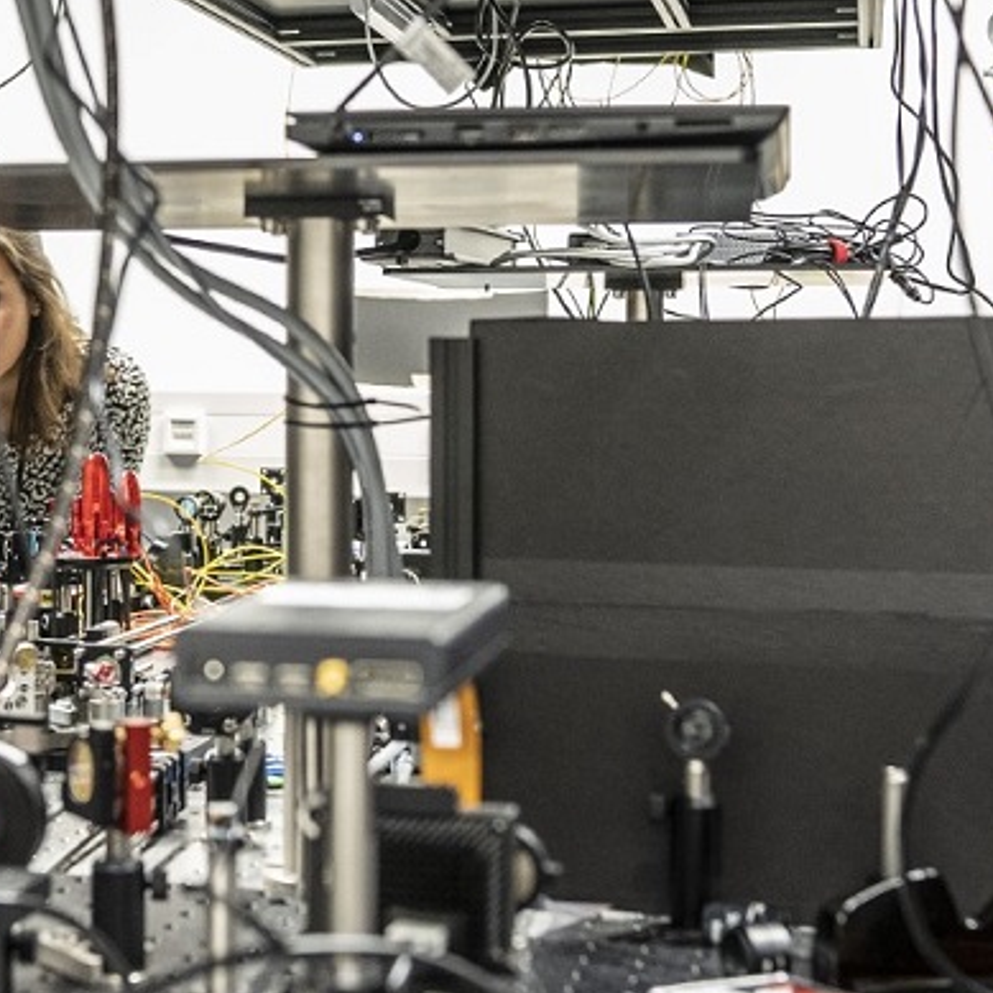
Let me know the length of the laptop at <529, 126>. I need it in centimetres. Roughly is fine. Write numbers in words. Thirty-six centimetres
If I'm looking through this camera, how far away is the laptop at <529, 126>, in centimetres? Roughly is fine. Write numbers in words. One hundred sixty centimetres
